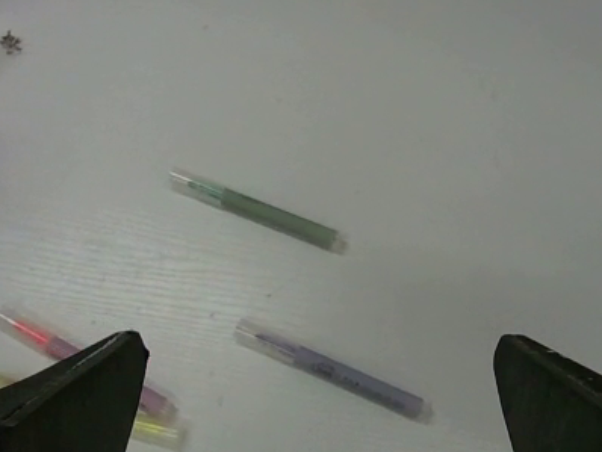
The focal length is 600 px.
Q: Suppose the green pen at (207, 191) was accidentally set down in the pink pen at (37, 334)'s spot. To return it, should it go right or left in this view?
A: right
Q: Is it false that the green pen at (207, 191) sits left of the photo's centre?
A: no
Q: If the gripper moved right, as seen from its wrist camera, would that carry it toward the pink pen at (37, 334)?
A: no
